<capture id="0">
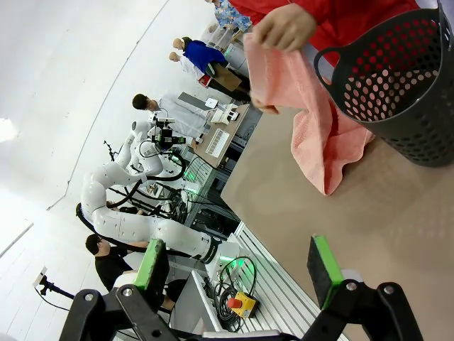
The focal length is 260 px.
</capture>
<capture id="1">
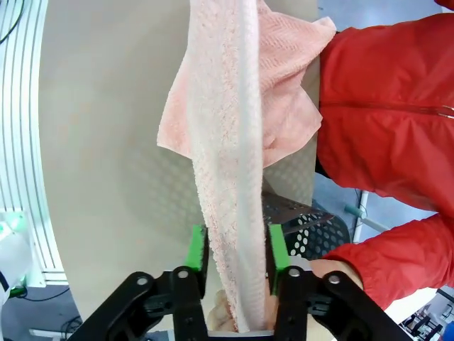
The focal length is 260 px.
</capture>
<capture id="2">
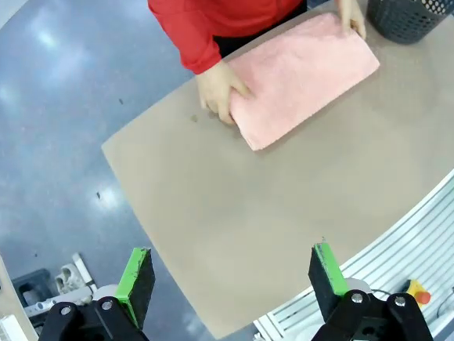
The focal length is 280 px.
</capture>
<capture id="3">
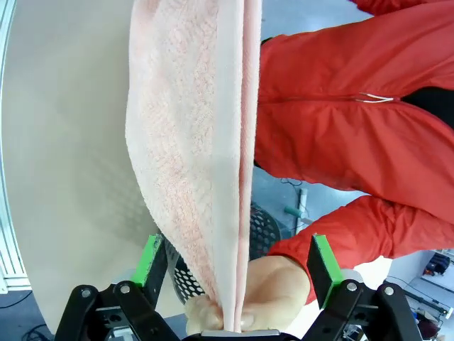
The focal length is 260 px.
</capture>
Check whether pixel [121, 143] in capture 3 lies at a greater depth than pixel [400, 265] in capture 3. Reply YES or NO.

NO

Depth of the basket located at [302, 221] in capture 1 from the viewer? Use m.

roughly 0.4 m

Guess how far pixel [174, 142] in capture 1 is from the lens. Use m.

roughly 0.5 m

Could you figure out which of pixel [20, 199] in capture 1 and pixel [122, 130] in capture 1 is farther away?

pixel [20, 199] in capture 1

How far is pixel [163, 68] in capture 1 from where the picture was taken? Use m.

roughly 0.4 m

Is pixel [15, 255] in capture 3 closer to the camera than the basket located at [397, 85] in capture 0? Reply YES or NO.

NO

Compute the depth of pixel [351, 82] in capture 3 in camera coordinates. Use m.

roughly 0.4 m

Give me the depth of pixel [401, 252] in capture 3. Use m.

roughly 0.4 m

